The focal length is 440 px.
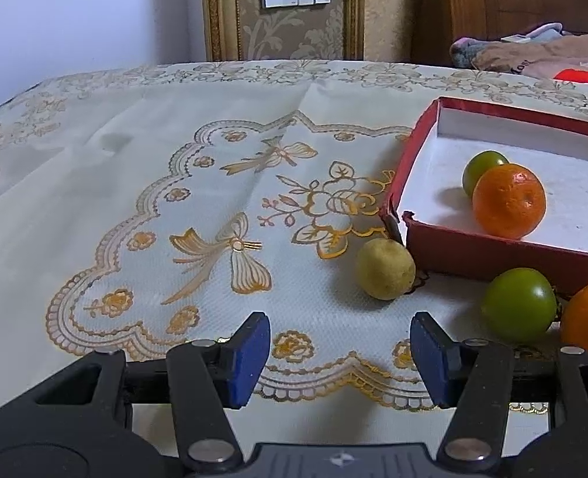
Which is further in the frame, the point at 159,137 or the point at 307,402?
the point at 159,137

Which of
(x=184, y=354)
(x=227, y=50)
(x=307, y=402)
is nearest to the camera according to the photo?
(x=184, y=354)

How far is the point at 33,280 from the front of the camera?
22.4cm

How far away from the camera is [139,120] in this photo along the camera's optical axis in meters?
0.417

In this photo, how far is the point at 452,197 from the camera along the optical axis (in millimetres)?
275

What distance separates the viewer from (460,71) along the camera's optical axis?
0.549m

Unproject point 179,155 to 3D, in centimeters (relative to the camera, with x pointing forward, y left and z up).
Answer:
(34.4, 9.4, 6.7)

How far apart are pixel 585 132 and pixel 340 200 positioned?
0.746ft

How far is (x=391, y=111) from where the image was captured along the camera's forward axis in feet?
1.341

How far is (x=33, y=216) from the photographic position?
0.921 feet

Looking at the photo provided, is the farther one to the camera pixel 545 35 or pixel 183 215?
pixel 545 35

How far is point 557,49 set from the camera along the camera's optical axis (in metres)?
1.067

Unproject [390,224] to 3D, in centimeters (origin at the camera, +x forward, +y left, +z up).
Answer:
(20.9, -4.7, 0.7)

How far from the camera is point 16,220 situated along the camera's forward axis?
276mm

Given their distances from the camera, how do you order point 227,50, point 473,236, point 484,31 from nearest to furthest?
point 473,236
point 227,50
point 484,31

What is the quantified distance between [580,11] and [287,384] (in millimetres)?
2068

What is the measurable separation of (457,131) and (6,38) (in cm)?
78.7

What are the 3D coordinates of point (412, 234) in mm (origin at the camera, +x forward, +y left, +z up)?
(202, -56, 2)

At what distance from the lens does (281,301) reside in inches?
8.22

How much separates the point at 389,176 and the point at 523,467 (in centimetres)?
26.7

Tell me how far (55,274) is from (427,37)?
116.1 centimetres

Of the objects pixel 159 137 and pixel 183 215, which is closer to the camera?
pixel 183 215

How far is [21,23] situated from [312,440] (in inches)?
33.65
